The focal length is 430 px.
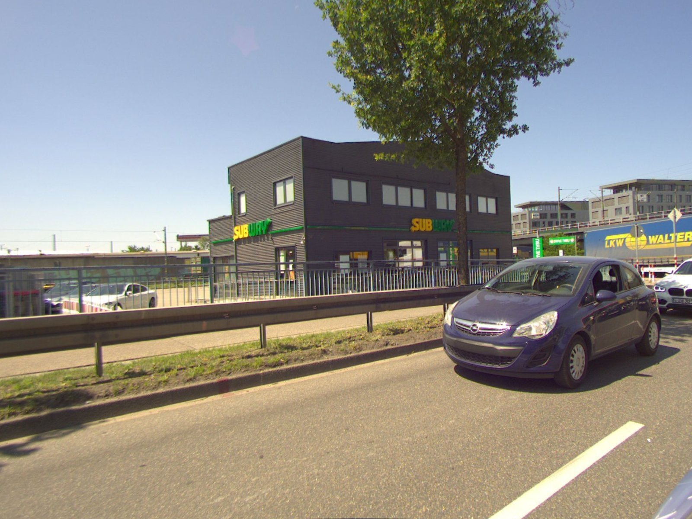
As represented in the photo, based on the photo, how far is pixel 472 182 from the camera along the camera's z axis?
27.4 m

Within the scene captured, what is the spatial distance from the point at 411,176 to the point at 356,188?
4.07m

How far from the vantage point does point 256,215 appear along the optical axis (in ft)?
73.8

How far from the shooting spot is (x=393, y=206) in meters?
22.7

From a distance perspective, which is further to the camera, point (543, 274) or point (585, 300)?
point (543, 274)

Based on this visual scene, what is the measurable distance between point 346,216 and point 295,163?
3.35 m

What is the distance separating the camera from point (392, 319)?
8.46 metres

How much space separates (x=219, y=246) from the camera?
25.9m

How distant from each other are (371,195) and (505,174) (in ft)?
43.6

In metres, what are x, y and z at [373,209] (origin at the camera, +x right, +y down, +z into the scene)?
(1.38, -2.48, 21.82)

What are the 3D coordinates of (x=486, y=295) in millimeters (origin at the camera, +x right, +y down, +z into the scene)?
(1844, 454, 5599)

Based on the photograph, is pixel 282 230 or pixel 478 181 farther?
pixel 478 181

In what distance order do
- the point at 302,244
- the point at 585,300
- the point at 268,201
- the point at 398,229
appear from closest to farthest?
the point at 585,300
the point at 302,244
the point at 268,201
the point at 398,229

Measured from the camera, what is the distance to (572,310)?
488 centimetres

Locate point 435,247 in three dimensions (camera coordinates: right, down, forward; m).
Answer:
(5.22, -0.66, 24.85)

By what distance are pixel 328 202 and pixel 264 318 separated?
47.9 ft

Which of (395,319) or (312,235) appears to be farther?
(312,235)

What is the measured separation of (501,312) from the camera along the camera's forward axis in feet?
16.2

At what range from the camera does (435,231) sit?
2486cm

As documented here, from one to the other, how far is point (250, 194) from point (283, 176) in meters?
3.31

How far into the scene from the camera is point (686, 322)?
9084 millimetres

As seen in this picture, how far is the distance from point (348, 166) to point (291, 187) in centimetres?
295

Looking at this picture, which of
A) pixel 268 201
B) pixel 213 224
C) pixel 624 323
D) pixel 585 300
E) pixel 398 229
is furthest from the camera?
pixel 213 224
